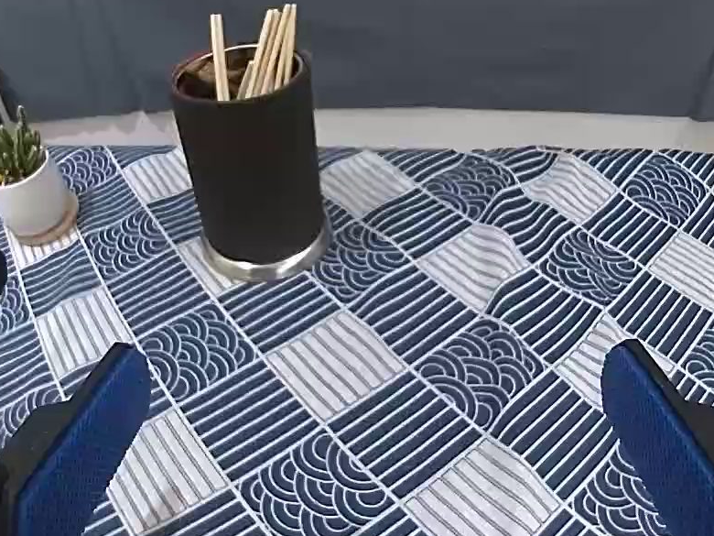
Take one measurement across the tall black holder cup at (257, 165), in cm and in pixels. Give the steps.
True span ~ 9.8 cm
Opposite edges: (190, 174), (316, 158)
Span in pixels = sqrt((316 - 190)**2 + (174 - 158)**2) = 127 px
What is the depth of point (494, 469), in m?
0.316
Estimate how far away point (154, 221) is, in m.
0.513
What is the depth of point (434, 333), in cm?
40.7
